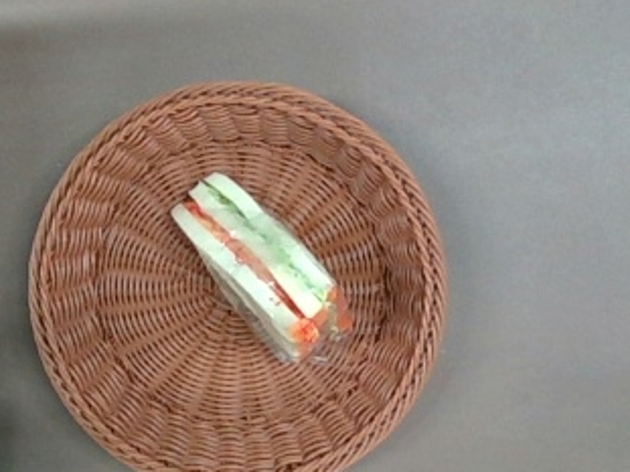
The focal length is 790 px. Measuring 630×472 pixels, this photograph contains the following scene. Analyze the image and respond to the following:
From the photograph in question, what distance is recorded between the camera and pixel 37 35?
0.582 meters

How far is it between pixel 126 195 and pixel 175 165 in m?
0.043

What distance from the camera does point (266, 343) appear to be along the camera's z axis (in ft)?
1.907

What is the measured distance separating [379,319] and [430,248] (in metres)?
0.075

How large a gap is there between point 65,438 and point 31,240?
6.25 inches

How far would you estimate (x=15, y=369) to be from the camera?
594 millimetres

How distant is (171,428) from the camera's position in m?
0.581

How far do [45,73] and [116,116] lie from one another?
0.062 m

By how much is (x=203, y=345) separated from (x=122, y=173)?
142 millimetres

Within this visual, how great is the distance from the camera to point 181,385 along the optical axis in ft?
1.944

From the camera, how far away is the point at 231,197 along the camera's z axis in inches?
21.29

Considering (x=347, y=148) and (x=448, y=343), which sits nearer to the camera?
(x=347, y=148)

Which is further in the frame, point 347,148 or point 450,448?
point 450,448

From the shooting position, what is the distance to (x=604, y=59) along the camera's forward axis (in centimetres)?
60.4

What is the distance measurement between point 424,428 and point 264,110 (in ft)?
0.895

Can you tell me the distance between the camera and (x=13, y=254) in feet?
1.934

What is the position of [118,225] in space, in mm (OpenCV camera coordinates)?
(-148, -7, 582)

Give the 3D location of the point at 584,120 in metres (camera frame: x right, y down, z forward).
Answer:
(0.198, -0.085, 0.605)

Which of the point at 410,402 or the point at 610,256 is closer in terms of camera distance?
the point at 410,402

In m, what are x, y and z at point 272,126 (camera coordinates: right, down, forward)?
(-0.031, -0.077, 0.562)

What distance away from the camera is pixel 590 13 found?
1.973ft
